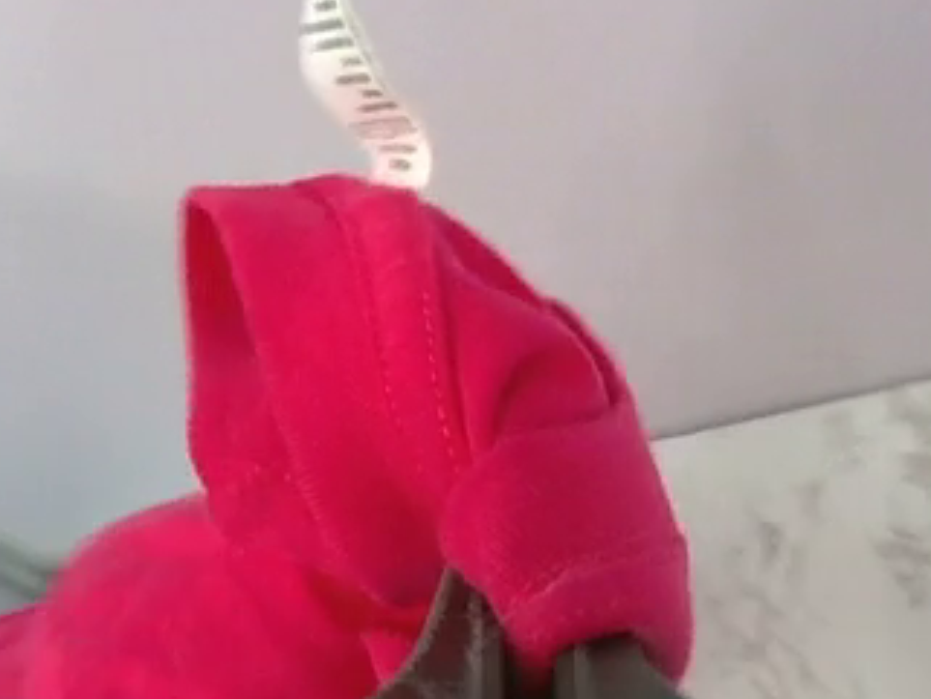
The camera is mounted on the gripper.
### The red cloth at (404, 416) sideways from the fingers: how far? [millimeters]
15 millimeters to the left

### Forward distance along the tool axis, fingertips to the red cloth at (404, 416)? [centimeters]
0.8 centimeters

